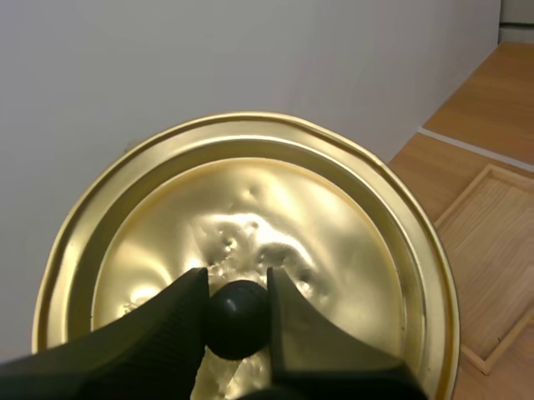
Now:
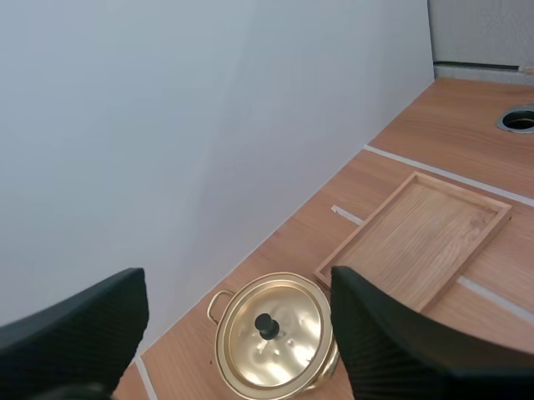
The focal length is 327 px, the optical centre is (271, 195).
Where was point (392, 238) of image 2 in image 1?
[468, 244]
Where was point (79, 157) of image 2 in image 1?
hidden
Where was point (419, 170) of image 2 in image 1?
[491, 161]
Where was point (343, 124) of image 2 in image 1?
[401, 108]
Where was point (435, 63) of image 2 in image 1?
[501, 25]
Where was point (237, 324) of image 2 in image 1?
hidden
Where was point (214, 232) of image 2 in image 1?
hidden
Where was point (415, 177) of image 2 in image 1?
[490, 171]
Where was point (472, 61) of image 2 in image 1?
out of view
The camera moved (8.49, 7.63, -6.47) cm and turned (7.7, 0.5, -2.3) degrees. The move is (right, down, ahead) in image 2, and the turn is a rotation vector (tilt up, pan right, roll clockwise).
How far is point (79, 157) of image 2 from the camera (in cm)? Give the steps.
Same point in image 1: hidden, so can't triangulate
Depth ≈ 39.7 cm
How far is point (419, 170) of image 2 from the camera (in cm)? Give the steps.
Same point in image 1: (491, 161)
Lens distortion: small
With the camera's turn undone = (491, 161) rotated by (-7.7, -0.5, 2.3) degrees = (487, 214)
Parallax in x = 487 − 419 = 68 px
Pixels from centre = 487 − 271 = 216 px
Depth = (focal length × move right − pixels from centre × move ahead) / parallax = (327 × 8.49 − 216 × (-6.47)) / 68 = (2776.23 − (-1397.52)) / 68 = 4173.75 / 68 = 61.4 cm
